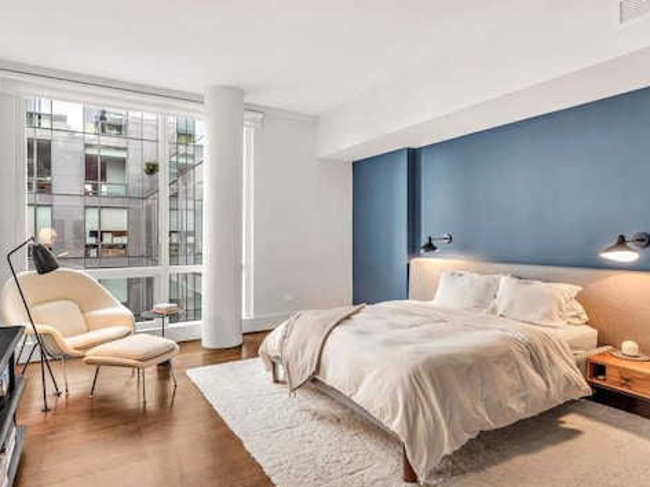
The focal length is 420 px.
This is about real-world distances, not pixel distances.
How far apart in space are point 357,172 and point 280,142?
3.99 ft

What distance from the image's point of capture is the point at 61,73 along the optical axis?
4.19m

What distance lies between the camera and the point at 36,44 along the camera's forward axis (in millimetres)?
3630

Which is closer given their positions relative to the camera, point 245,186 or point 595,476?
point 595,476

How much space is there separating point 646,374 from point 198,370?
11.3 ft

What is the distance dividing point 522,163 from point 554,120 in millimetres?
456

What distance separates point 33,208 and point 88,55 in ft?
5.63

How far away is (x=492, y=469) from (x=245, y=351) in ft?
9.45

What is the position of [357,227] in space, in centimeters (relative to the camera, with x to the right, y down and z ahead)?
(46, -23, 602)

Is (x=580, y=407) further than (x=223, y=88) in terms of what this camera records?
No

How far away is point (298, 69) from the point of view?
4162 millimetres

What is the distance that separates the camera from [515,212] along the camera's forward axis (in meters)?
4.11

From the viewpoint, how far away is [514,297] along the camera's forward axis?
345 centimetres

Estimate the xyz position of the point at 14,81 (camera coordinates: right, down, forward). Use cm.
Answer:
(-301, -157, 400)

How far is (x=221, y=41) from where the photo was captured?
141 inches

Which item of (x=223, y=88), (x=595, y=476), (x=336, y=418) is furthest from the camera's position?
(x=223, y=88)

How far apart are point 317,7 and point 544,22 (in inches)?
64.0

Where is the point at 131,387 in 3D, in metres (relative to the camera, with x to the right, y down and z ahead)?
(-1.63, 1.21, 3.51)

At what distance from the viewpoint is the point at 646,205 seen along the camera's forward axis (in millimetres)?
3175

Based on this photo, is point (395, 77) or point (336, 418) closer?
point (336, 418)

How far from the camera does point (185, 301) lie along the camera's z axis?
5203 millimetres

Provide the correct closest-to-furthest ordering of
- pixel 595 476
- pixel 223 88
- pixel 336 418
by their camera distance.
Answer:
pixel 595 476 → pixel 336 418 → pixel 223 88

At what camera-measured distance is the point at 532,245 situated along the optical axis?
3.98 metres
